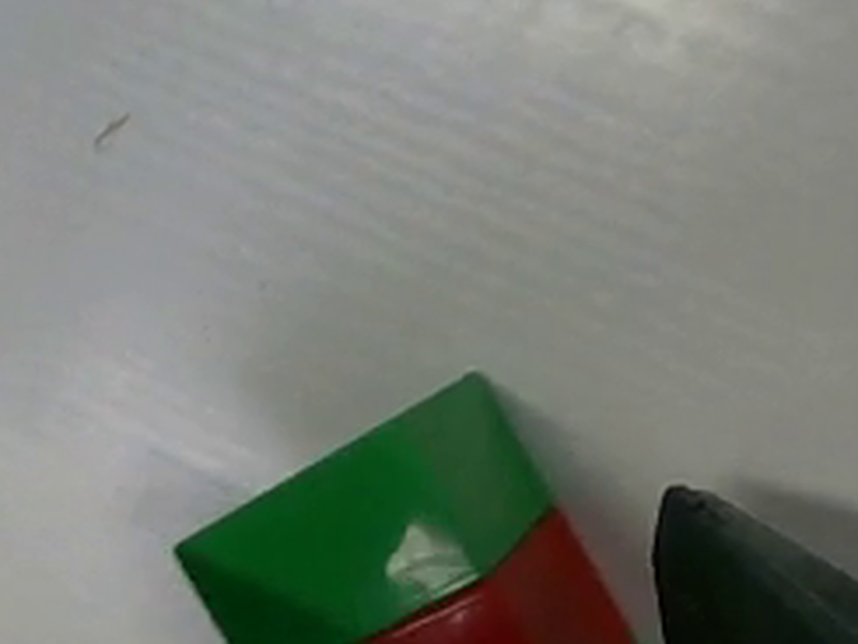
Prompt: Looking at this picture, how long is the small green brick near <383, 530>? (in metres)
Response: 0.041 metres

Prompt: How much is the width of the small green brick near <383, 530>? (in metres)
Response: 0.019 metres

